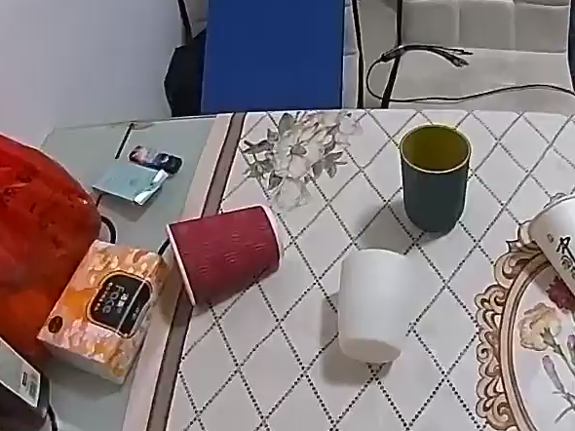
(1) Does nudging the red cup @ [220, 250] toward the left edge of the picture mean closing in on the dark green cup @ [438, 153] sideways?
(A) no (B) yes
Solution: (A) no
(2) If you rotated the image a half turn, which side of the red cup @ [220, 250] would the dark green cup @ [438, 153] be on, right or left?
(A) left (B) right
Solution: (A) left
(3) Rotate this image 180 degrees: would the dark green cup @ [438, 153] then appear lower than the red cup @ [220, 250]?
(A) no (B) yes
Solution: (B) yes
